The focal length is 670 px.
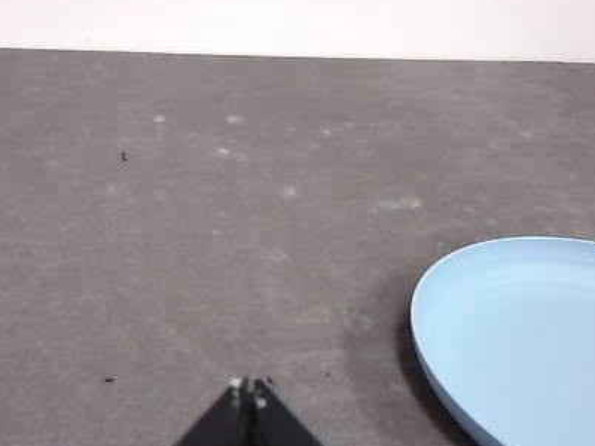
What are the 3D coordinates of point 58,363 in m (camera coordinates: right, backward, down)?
(-0.108, -0.295, 0.063)

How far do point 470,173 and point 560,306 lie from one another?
18.5 cm

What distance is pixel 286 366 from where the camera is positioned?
0.31 m

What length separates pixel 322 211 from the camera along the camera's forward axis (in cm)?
45.5

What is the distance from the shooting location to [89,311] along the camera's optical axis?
0.33m

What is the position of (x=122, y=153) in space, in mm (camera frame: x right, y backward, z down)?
(-130, -501, -52)

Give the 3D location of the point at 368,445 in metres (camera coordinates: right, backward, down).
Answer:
(0.029, -0.275, 0.091)

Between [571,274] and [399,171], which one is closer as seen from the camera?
[571,274]

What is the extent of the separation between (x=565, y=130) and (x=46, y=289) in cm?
49.1

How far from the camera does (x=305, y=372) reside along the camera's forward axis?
30.9 cm

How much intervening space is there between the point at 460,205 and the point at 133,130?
261 mm

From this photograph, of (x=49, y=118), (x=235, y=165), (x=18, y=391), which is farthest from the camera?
(x=49, y=118)

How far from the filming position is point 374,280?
0.39 m

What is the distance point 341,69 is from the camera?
0.75 m

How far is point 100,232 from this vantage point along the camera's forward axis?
0.40 m

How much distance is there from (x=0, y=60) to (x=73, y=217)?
339 millimetres

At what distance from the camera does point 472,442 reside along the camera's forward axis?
0.28 meters

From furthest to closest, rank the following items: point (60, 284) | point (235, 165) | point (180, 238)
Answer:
point (235, 165)
point (180, 238)
point (60, 284)

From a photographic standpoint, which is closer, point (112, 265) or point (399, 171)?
point (112, 265)

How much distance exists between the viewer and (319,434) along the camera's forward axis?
10.88 inches

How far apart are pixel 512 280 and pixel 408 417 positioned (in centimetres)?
12.3

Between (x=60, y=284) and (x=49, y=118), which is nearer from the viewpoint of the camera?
(x=60, y=284)

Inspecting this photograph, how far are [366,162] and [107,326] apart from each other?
0.905 ft
